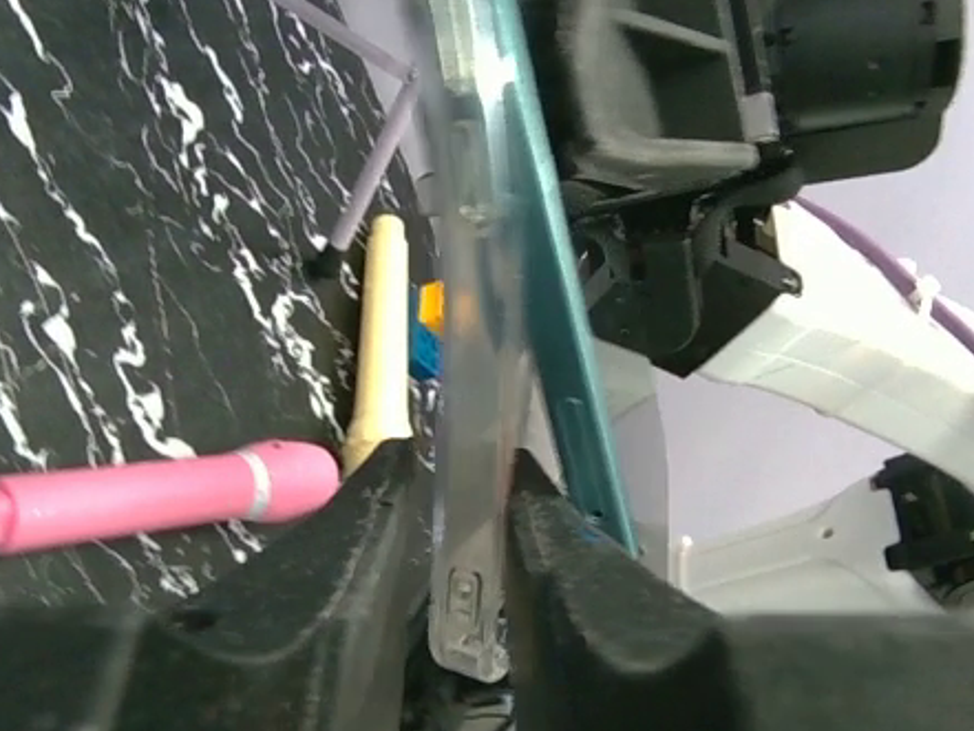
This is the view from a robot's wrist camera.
lateral correction for the phone case at <462, 151>: Right: 0.2 cm
measured depth of the phone case at <462, 151>: 9.7 cm
